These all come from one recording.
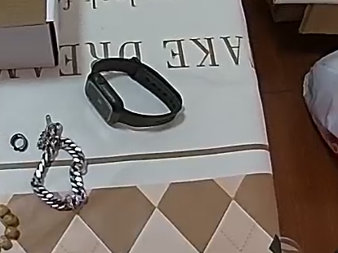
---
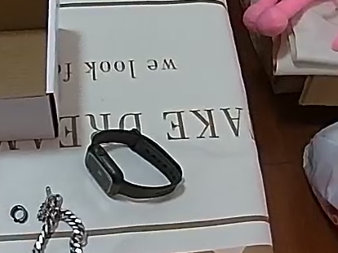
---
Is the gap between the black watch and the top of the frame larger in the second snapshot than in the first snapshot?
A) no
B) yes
B
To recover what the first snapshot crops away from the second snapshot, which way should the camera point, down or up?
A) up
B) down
A
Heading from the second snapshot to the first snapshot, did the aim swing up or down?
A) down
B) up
A
